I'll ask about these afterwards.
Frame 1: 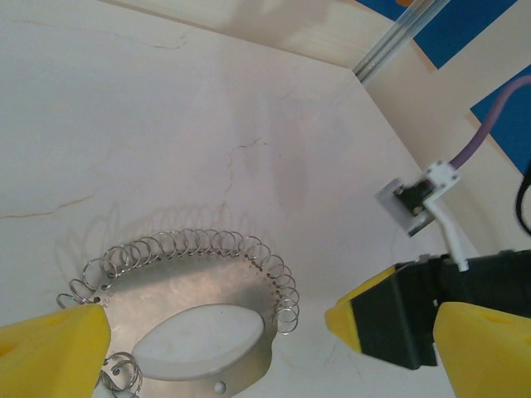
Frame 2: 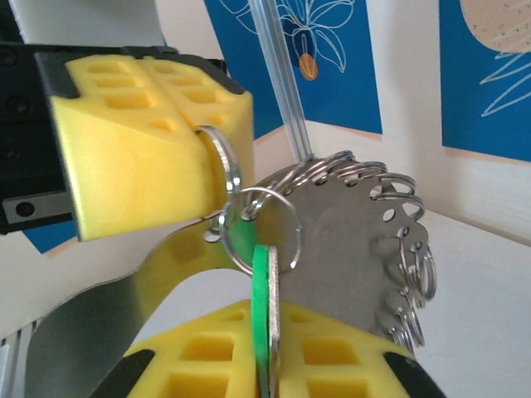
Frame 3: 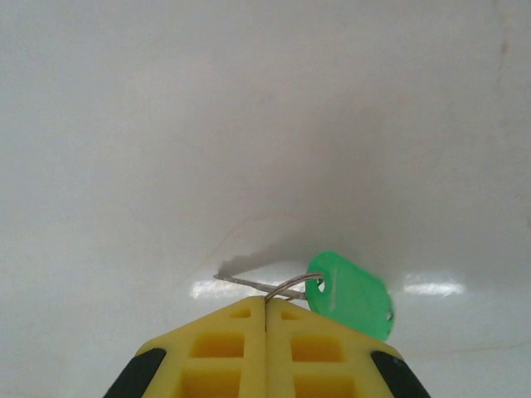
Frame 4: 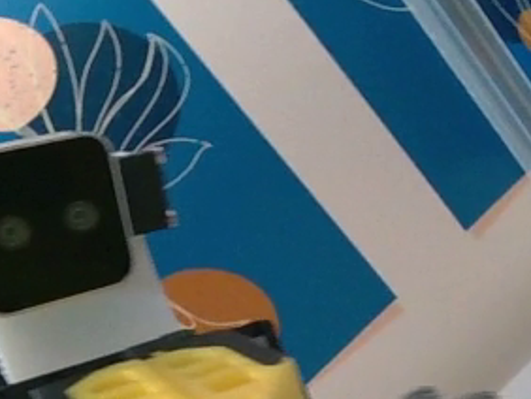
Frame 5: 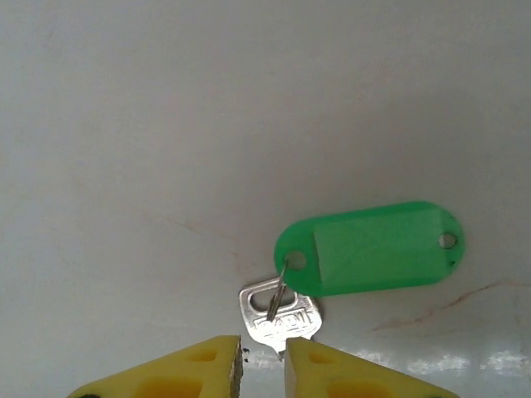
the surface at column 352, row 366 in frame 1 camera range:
31.3 cm.
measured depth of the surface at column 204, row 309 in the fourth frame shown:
74.6 cm.
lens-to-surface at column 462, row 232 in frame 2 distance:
53.8 cm.
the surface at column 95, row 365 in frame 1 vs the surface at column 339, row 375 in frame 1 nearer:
The surface at column 95, row 365 in frame 1.
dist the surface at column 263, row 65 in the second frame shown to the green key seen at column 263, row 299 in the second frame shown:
78.7 cm.
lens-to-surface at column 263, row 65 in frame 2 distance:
77.2 cm.
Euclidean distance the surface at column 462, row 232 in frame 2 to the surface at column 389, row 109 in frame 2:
24.7 cm.
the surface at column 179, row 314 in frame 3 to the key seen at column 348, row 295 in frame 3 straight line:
7.5 cm.
